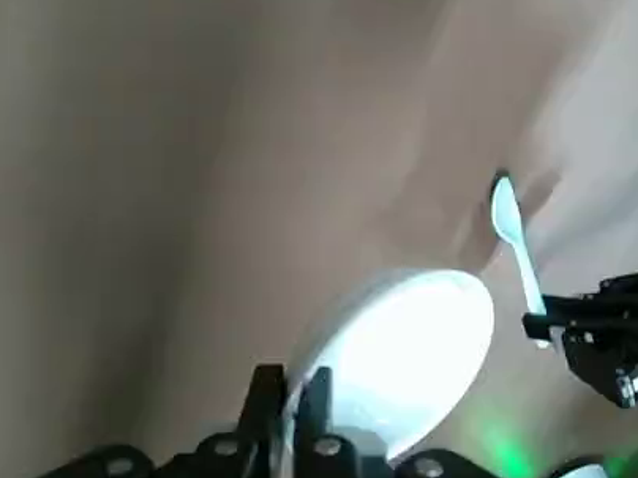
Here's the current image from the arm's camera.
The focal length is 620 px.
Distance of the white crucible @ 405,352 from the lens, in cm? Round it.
17 cm.
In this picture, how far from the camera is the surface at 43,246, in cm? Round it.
36 cm.
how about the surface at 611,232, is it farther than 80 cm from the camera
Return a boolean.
False
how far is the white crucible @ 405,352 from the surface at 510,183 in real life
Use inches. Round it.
13 in.
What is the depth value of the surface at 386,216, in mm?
442 mm.
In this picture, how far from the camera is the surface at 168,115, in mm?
332 mm.
